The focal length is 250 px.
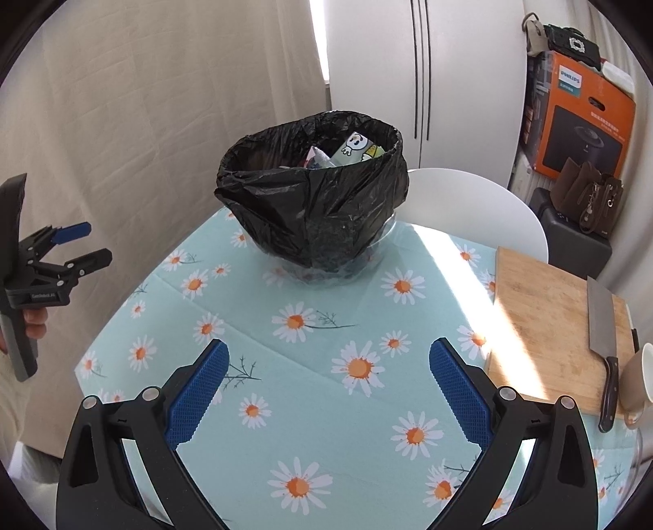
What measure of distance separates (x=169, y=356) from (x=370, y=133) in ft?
1.470

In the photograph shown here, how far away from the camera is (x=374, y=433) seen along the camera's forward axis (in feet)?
0.712

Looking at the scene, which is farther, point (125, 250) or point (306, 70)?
point (306, 70)

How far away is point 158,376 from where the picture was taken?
0.907 ft

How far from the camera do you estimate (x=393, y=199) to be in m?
0.262

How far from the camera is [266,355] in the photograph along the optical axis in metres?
0.295

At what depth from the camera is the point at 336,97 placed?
3.651ft

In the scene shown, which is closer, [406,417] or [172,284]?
[406,417]

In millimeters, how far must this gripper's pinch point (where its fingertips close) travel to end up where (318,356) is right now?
172

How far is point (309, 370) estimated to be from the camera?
276mm

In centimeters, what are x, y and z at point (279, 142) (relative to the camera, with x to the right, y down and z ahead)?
(-7.7, -21.4, 37.5)

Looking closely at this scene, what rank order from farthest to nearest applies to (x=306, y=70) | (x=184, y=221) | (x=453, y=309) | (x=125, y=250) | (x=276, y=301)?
1. (x=306, y=70)
2. (x=184, y=221)
3. (x=125, y=250)
4. (x=276, y=301)
5. (x=453, y=309)

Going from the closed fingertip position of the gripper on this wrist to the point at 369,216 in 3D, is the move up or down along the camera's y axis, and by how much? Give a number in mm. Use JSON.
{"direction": "up", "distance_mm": 91}

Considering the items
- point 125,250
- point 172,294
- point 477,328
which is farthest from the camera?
point 125,250

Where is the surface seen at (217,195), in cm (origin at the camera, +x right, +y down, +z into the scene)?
(-11.4, -8.0, 23.8)

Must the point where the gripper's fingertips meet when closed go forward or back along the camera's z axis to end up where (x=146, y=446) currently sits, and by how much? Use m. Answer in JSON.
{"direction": "back", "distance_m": 0.089}

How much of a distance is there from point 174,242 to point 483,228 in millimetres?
820

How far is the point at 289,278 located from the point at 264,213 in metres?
0.152

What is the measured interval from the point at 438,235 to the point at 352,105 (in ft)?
3.526

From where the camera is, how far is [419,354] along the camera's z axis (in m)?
0.273

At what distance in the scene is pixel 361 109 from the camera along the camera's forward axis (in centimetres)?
111.0

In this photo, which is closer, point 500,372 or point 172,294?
point 500,372

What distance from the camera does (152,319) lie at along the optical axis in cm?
34.8

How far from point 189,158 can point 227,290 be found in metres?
0.510

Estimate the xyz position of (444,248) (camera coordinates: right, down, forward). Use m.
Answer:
(0.198, -0.037, 0.387)

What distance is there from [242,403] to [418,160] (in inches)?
51.69

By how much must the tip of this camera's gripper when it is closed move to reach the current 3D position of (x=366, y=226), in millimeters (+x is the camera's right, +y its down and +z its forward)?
(41, -82, 123)
